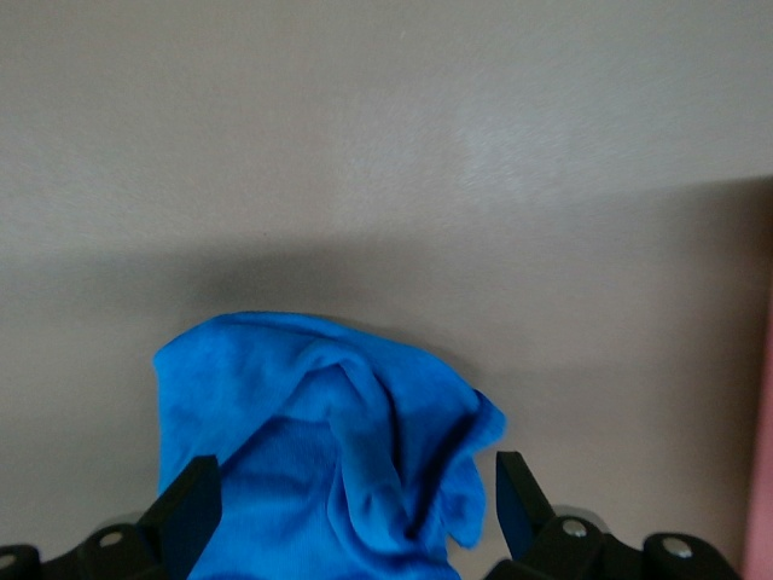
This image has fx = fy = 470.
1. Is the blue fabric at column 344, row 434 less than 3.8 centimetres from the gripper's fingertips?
Yes.
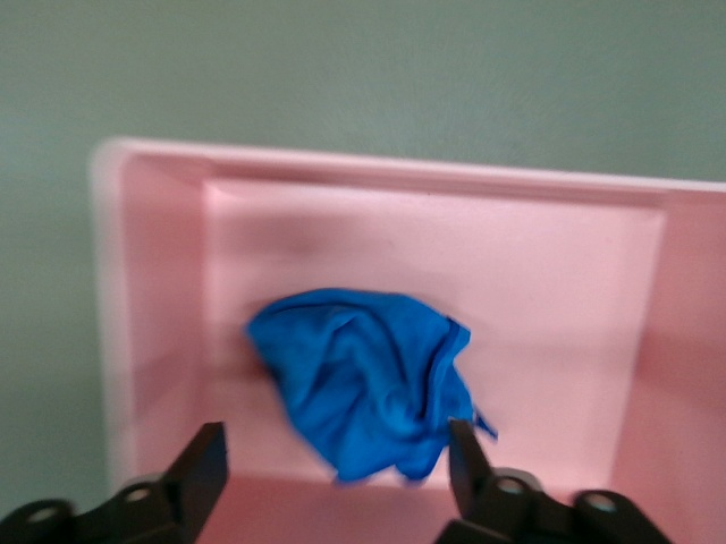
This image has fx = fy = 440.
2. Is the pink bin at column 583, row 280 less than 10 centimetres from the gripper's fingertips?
No.
